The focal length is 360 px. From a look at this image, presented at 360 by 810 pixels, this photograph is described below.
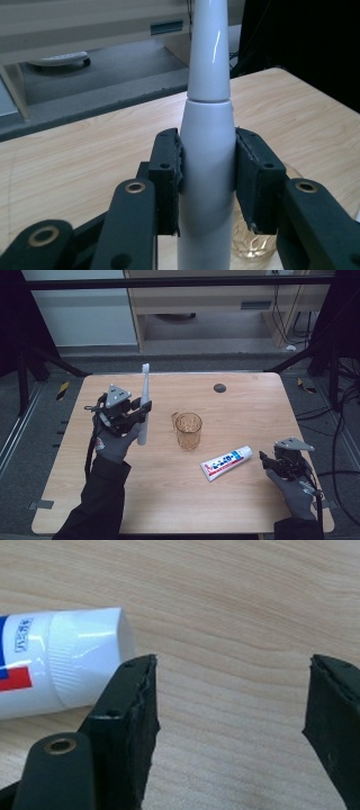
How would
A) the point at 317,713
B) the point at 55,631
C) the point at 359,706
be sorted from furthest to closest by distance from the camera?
the point at 55,631
the point at 317,713
the point at 359,706

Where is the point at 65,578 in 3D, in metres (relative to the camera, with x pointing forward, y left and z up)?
(0.198, 0.062, 0.053)

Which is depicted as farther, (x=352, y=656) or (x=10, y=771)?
(x=352, y=656)

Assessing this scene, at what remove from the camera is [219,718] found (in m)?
0.16

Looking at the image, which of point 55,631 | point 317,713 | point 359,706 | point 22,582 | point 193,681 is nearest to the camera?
point 359,706

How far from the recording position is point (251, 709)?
15.8 cm

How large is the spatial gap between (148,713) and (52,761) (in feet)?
0.10

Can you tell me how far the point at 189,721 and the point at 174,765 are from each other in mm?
20

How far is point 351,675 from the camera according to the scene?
0.09 metres

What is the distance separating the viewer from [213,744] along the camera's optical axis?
15.1 centimetres

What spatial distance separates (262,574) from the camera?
0.655 feet

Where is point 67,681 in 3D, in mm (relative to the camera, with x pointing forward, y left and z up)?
(132, 40, -2)

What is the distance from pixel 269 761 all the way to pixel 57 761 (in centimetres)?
10.2

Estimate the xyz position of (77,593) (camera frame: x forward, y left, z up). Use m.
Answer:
(0.192, 0.054, 0.043)

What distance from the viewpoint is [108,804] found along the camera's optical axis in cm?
7.7

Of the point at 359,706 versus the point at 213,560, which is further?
the point at 213,560

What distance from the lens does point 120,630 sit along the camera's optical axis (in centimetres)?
13.6

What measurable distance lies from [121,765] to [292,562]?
0.569 ft

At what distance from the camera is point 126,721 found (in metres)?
0.07

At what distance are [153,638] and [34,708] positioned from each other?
0.212 ft

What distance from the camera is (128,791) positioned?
0.249ft

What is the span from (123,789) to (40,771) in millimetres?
19
